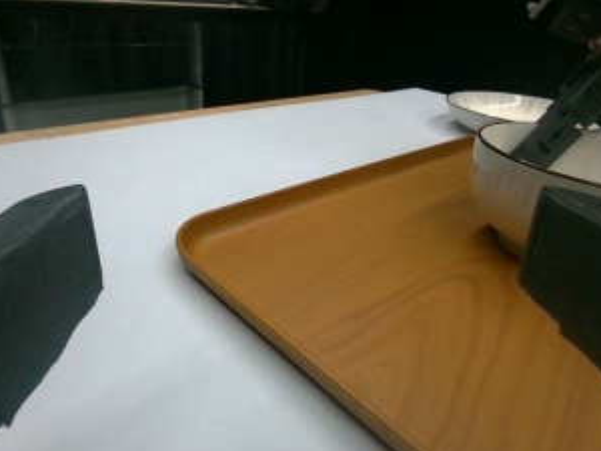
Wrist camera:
Is it more than 100 centimetres from the camera to the point at 409,139?
No
Find the depth of the point at 251,177. Answer in cm. Number only.
34.6
distance from camera to the point at 443,293, in cm? Number only.
22.4
Is the point at 107,273 nearer than 30 centimetres to the camera or not?
Yes
Kindly provide the distance between the point at 367,205 and the point at 107,273. Answer in cm. Number only.
17.8
Order the point at 529,183 and the point at 187,393 by distance to the camera: which is closest?
point at 187,393
